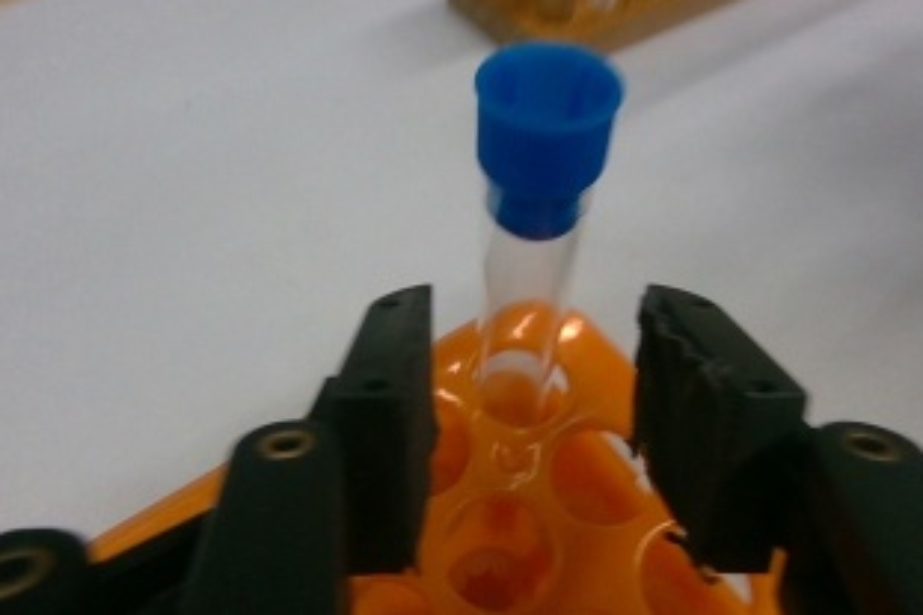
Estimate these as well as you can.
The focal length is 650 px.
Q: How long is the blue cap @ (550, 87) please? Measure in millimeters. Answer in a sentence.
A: In the real world, the longest dimension of the blue cap @ (550, 87) is about 22 millimeters.
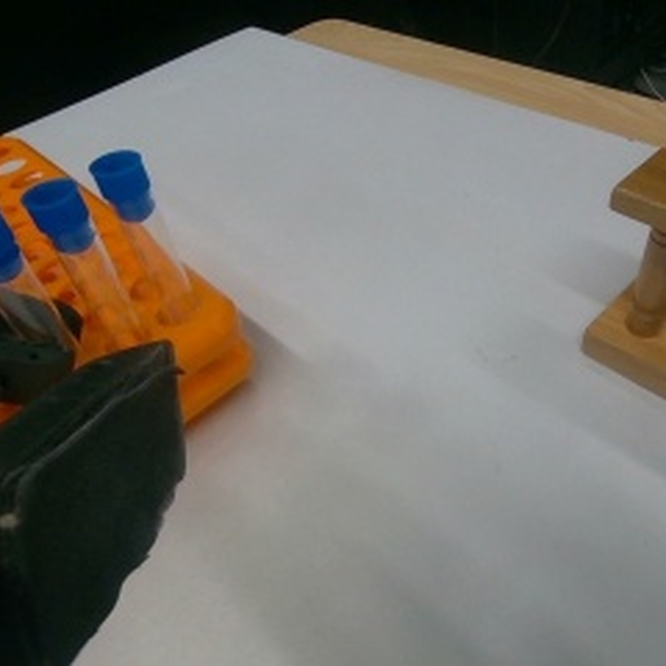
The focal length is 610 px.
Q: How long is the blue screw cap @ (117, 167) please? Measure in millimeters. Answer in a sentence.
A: In the real world, the longest dimension of the blue screw cap @ (117, 167) is about 23 millimeters.
